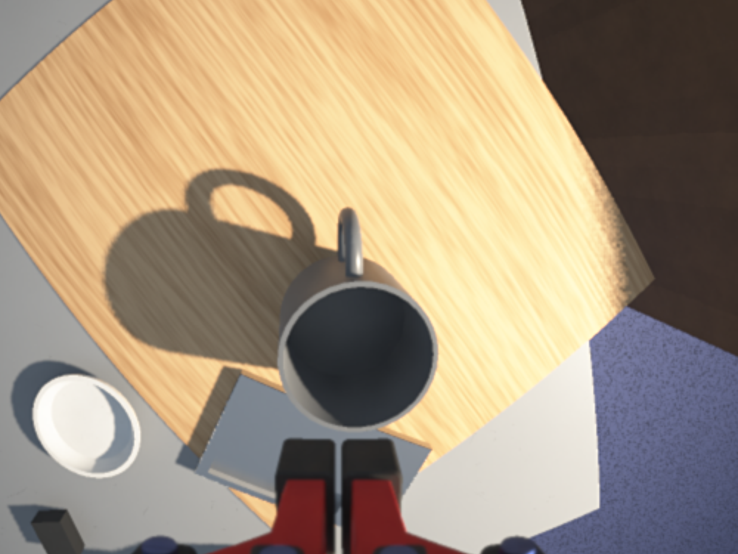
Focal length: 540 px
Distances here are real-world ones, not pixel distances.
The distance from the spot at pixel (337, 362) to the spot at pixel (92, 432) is 0.200 m.
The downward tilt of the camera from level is 75 deg.
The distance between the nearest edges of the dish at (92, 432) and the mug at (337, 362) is 0.124 m.
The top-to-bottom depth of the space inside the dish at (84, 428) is 0.013 m.
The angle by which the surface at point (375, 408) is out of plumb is 0 deg.
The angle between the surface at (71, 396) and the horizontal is 0 deg.
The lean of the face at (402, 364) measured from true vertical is 0 deg.
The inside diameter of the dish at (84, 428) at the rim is 0.080 m.
